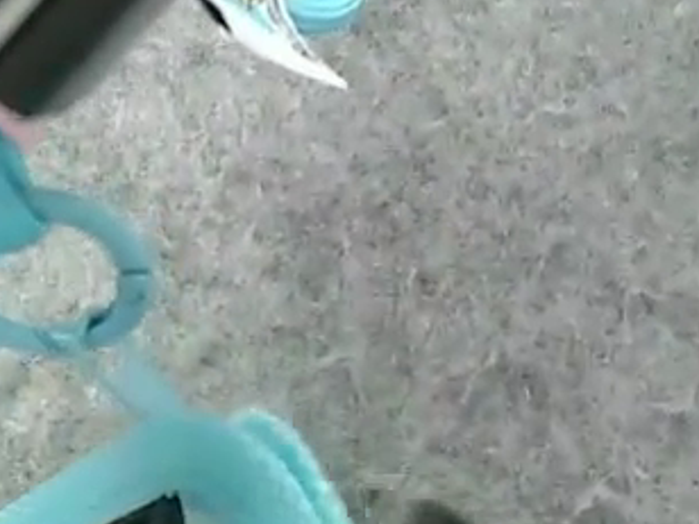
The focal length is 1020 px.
The distance from the camera to the surface at 98,361 is 21.3 centimeters.
The distance from the camera to the surface at 518,277 is 24.3 centimeters.
The distance from the camera to the surface at 509,271 is 24.3 centimeters.
The distance from the camera to the surface at 452,472 is 22.3 centimeters.
The distance from the camera to the surface at 545,144 is 25.7 centimeters.
The distance from the camera to the surface at 255,168 is 23.6 centimeters.
